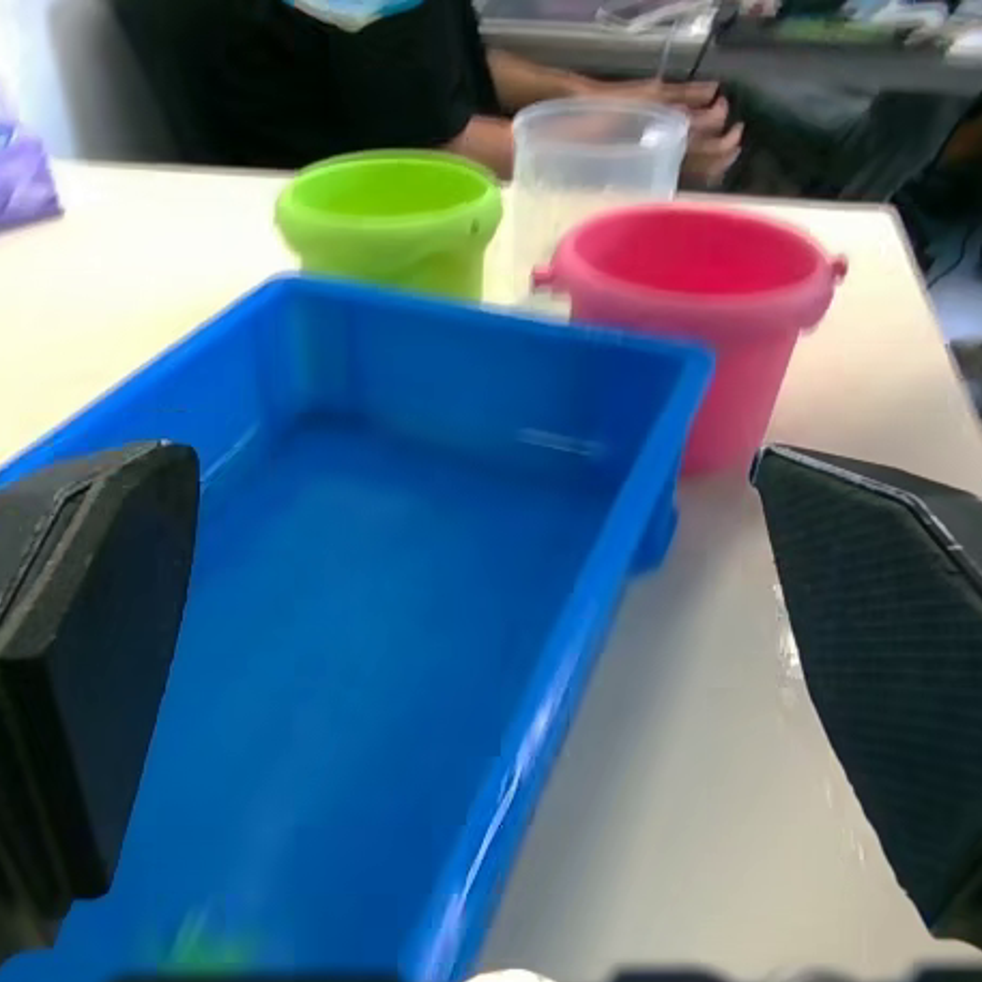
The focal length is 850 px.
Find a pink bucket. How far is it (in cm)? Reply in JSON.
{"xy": [639, 256], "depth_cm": 38.6}
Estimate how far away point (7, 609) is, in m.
0.060
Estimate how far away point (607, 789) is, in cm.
24.1
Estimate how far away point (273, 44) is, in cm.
82.4
